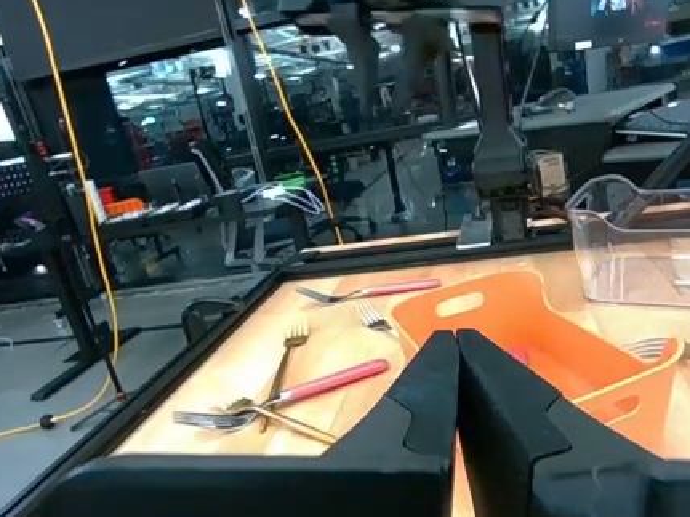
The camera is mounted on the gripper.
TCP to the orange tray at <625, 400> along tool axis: 14.4 centimetres
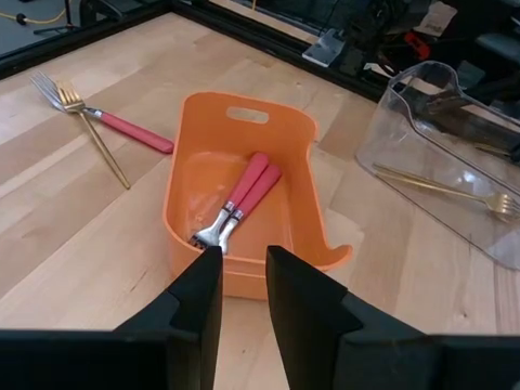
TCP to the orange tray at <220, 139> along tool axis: 30.8 centimetres
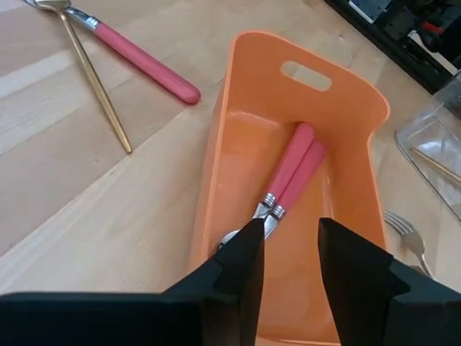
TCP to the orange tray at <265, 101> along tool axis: 18.5 centimetres
